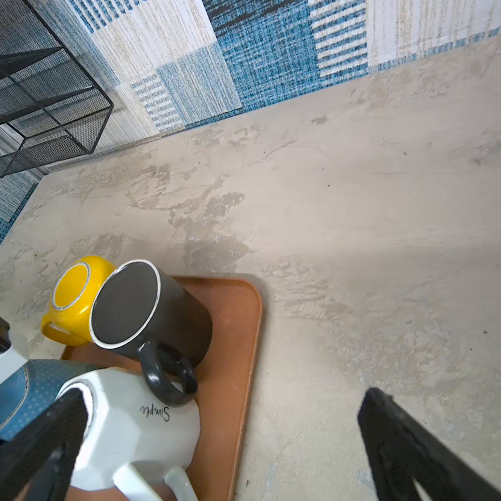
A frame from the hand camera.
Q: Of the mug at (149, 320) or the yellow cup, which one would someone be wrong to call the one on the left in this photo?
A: The mug
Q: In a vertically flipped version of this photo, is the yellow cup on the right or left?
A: Left
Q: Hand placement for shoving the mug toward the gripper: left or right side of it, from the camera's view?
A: Left
